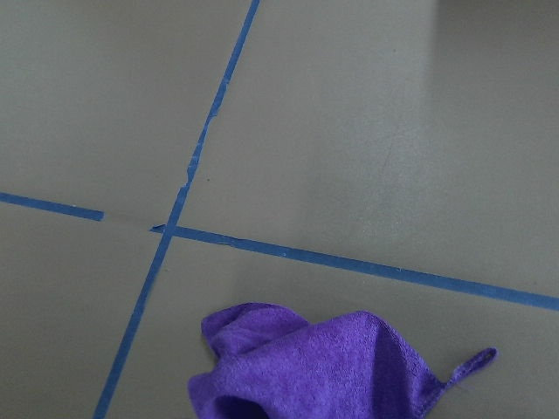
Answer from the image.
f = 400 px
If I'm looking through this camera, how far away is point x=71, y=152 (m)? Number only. 0.435
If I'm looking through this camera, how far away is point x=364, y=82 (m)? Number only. 0.420
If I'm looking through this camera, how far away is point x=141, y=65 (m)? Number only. 0.474
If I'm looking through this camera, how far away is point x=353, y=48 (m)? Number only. 0.440
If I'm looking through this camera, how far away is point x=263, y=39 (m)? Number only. 0.463
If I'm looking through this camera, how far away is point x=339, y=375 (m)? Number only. 0.274
